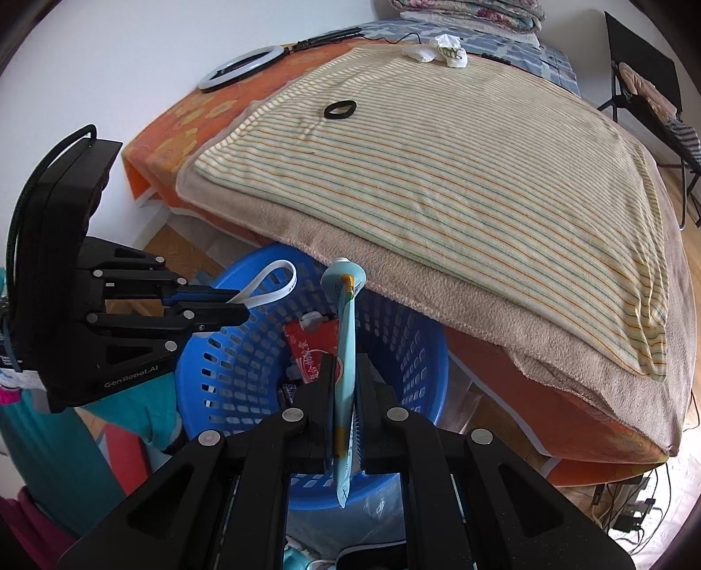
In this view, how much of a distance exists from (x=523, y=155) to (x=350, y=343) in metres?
0.253

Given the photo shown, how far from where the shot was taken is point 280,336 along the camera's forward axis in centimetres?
38.8

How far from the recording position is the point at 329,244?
0.623 ft

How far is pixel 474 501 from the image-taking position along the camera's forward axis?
4.6 cm

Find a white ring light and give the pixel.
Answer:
(242, 66)

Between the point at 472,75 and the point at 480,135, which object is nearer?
the point at 480,135

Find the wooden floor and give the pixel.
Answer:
(579, 496)

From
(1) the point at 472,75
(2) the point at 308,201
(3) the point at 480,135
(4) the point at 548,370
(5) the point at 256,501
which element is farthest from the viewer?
(1) the point at 472,75

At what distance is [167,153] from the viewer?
0.347 meters

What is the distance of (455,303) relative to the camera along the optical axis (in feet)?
0.525

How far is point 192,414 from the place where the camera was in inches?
7.85

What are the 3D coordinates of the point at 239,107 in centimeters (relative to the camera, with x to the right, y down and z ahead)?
(-18.8, -30.6, 36.6)

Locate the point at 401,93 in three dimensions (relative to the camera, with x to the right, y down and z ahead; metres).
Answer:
(0.066, -0.245, 0.279)

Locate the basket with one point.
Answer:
[420,351]

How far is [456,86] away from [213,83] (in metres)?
0.555

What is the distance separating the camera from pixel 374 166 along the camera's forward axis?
0.219m

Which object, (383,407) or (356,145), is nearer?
(383,407)

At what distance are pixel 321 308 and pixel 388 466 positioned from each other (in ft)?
1.050

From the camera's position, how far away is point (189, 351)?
23.2 cm

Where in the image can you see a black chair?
(644,53)

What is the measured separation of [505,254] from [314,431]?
0.536 feet
